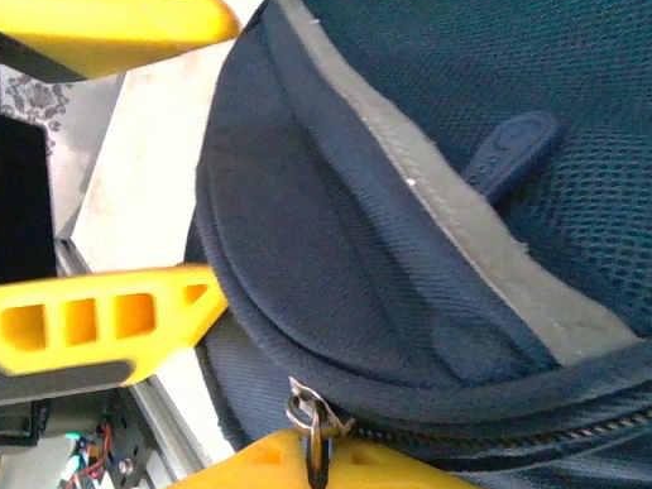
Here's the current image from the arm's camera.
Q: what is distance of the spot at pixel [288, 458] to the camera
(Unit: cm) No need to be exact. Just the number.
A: 8
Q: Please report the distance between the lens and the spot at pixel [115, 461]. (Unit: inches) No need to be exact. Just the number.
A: 18
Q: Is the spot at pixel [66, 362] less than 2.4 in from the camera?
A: no
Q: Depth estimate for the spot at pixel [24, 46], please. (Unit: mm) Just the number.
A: 130
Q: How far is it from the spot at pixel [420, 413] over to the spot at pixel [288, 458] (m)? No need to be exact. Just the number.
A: 0.02
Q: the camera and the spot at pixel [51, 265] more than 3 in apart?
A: yes
